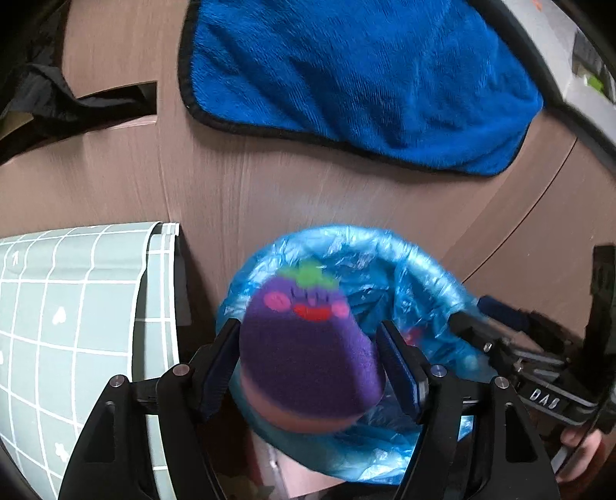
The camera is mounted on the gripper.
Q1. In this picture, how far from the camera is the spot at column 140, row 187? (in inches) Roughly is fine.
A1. 6in.

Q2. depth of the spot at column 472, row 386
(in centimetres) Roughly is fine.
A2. 6cm.

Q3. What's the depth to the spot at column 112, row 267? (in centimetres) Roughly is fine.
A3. 13cm.

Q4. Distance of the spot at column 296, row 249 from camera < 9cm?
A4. No.

